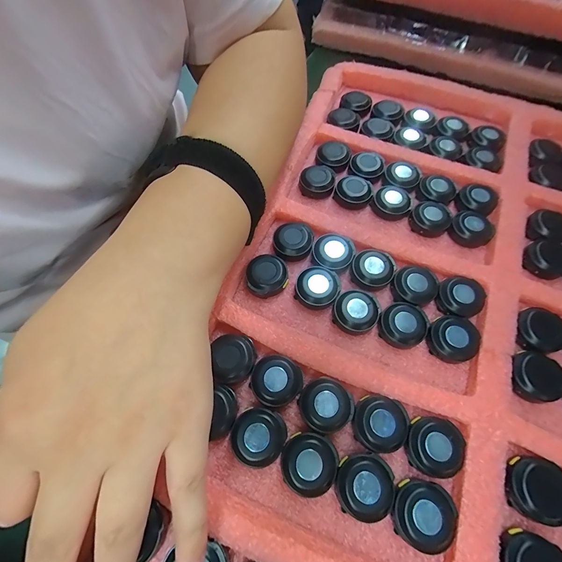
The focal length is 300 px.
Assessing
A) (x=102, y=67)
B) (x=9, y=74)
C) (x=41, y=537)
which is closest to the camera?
(x=41, y=537)

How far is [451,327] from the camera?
192mm

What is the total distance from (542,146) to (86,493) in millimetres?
388

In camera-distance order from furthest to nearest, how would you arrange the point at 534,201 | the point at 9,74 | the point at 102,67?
the point at 534,201
the point at 102,67
the point at 9,74

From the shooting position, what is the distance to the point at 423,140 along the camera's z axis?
0.28 m

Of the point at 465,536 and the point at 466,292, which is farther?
the point at 466,292

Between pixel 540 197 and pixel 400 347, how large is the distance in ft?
0.57

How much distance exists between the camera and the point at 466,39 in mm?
322

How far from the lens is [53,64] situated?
14.4 cm

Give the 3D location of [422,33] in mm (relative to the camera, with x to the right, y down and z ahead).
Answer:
(160, -281, 340)

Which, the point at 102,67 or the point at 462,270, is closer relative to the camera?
the point at 102,67

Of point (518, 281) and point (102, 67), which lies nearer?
point (102, 67)

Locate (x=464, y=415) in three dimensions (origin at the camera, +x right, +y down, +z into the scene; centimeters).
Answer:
(10.4, 7.6, 16.9)

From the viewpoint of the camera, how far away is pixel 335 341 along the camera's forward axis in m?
0.20

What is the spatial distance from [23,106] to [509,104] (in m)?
0.38

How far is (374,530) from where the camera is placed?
0.15 metres

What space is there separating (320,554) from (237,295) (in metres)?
0.15

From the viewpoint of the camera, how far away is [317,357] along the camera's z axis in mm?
184

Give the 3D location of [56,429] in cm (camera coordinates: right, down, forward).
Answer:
(-8.3, 5.5, 11.2)

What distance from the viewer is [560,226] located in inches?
9.02

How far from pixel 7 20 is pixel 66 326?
13.3 centimetres

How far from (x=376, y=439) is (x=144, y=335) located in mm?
132

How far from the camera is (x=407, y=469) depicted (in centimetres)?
16.8
